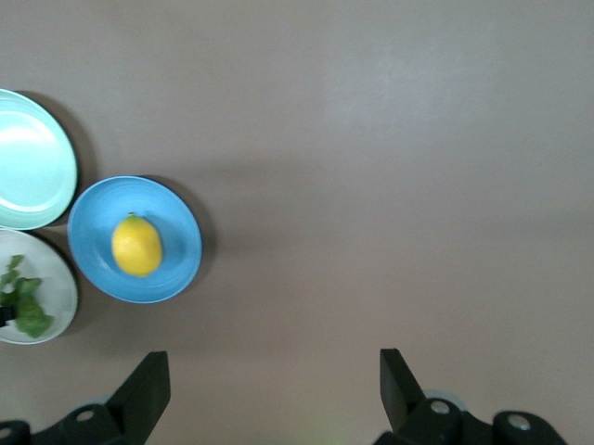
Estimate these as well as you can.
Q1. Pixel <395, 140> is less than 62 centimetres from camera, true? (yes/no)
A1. Yes

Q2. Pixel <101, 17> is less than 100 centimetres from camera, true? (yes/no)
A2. Yes

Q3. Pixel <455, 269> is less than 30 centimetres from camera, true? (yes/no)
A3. No

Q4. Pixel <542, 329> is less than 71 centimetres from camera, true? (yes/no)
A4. Yes

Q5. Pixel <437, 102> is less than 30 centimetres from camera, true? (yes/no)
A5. No

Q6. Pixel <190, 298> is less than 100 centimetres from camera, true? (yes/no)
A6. Yes

